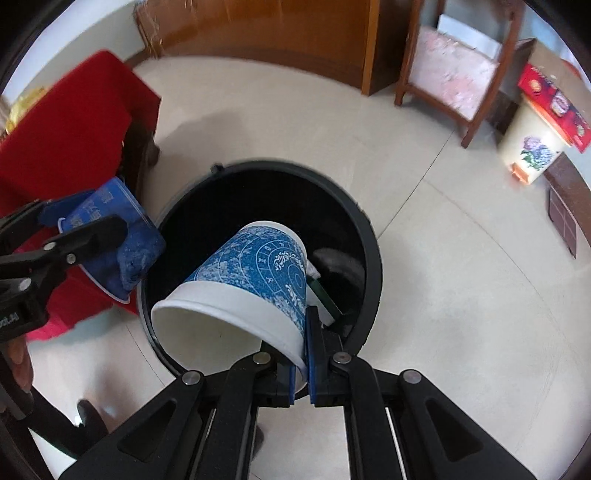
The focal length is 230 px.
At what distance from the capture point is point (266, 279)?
96 mm

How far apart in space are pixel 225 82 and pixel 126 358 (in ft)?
3.682

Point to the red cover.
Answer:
(74, 137)

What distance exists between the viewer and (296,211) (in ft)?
0.938

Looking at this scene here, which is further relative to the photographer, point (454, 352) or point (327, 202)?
point (454, 352)

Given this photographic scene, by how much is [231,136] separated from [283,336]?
69.0 centimetres

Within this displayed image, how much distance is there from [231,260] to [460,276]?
0.511 m

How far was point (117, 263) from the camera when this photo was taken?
0.337 ft

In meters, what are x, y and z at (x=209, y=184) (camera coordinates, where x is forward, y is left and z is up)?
(0.238, 0.101, 0.082)

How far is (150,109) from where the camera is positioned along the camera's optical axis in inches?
19.26

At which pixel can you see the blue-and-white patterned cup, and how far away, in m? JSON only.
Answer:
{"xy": [251, 281], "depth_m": 0.091}

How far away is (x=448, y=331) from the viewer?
378mm

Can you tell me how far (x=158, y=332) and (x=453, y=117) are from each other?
0.862 metres

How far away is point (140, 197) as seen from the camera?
1.505 ft

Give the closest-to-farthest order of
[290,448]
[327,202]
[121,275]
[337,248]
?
[121,275]
[327,202]
[337,248]
[290,448]

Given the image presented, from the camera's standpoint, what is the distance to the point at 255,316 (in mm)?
78

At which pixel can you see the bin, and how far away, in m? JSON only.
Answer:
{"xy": [369, 236], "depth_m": 0.198}

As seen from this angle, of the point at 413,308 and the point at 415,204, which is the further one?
the point at 415,204

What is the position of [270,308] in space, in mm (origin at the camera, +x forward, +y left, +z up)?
(85, 10, -20)

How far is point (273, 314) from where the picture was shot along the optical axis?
0.084 meters
